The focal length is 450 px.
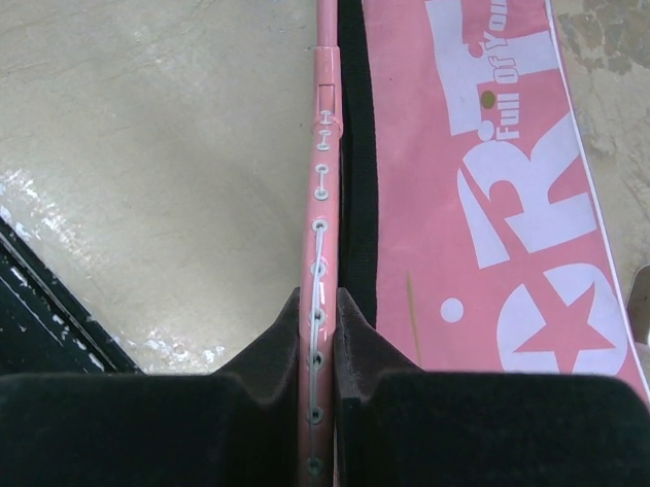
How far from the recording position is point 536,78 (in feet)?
0.986

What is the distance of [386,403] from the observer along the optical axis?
0.034 m

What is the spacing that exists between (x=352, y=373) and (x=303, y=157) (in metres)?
0.240

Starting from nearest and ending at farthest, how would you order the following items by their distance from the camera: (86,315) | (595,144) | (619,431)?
(619,431) → (86,315) → (595,144)

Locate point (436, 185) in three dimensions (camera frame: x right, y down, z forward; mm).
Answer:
(71, -37, 287)

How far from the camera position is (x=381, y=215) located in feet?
0.924

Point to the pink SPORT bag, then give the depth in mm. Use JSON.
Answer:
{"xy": [499, 202], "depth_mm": 295}

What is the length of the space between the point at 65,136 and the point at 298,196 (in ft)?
0.496

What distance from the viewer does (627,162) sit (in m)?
0.341

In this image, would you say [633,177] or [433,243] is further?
[633,177]

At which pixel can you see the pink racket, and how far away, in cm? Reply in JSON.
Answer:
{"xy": [321, 181], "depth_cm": 12.1}

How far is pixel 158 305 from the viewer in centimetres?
29.1

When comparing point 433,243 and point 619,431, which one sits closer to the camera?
point 619,431

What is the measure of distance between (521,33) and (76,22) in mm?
289

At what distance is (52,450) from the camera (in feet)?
0.101

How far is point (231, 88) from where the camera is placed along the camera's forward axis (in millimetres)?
295

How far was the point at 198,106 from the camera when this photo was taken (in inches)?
11.51

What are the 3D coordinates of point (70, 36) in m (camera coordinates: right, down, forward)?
(-0.160, -0.130, 0.280)

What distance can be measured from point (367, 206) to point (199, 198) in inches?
4.32
